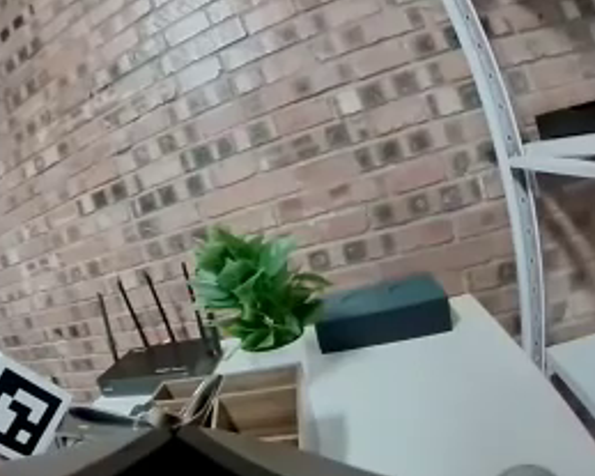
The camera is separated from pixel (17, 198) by 0.85 meters.
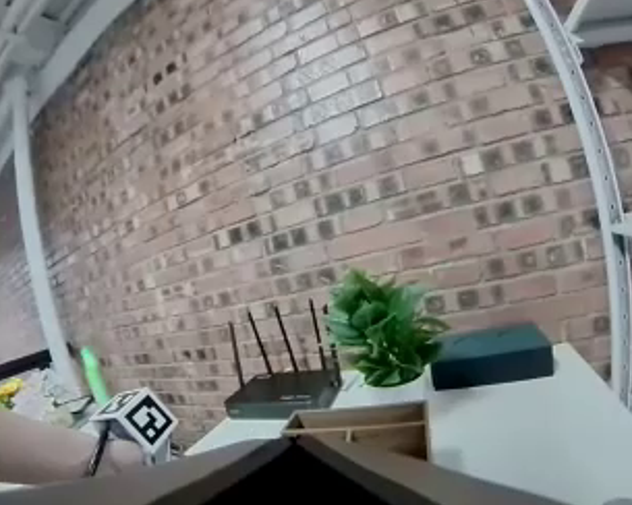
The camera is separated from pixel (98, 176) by 1.16 meters.
